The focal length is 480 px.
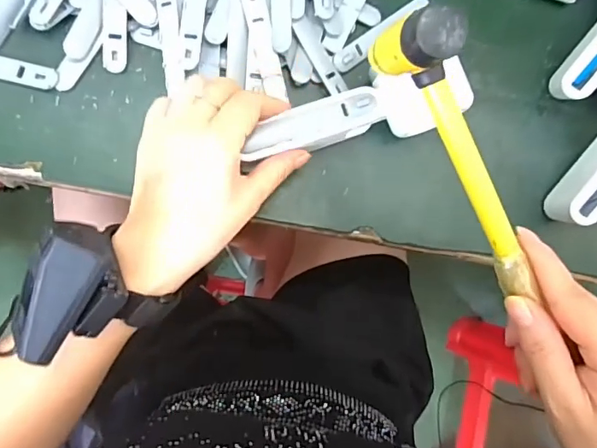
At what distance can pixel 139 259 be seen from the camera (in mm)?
268

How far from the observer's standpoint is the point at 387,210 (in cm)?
35.3

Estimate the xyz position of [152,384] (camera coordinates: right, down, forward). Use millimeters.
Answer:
(-137, 151, 456)

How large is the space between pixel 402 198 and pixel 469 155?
12.0 centimetres

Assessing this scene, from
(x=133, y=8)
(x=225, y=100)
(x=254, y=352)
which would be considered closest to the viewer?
(x=225, y=100)

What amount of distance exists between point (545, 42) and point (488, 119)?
0.091 meters

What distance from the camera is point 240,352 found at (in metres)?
0.478

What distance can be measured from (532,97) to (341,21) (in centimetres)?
16.6

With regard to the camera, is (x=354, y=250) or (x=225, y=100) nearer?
(x=225, y=100)

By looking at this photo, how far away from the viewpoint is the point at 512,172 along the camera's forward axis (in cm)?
37.1

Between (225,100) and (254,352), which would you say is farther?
(254,352)

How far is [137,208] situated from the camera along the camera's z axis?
278 millimetres

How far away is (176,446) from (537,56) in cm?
38.5

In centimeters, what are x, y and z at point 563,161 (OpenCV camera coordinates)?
(20.8, -4.9, 37.6)

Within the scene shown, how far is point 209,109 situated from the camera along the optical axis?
274mm

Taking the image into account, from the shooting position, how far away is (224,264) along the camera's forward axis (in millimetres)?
1058

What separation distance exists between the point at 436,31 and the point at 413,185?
0.170 metres

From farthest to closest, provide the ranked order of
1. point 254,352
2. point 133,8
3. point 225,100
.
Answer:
point 254,352
point 133,8
point 225,100

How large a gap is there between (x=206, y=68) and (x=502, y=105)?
22.9cm

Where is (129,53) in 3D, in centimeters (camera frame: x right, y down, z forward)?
(-11.7, -11.8, 33.5)

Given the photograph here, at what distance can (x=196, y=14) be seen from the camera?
1.081ft

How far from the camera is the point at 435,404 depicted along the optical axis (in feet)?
3.384

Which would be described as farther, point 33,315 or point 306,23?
point 306,23
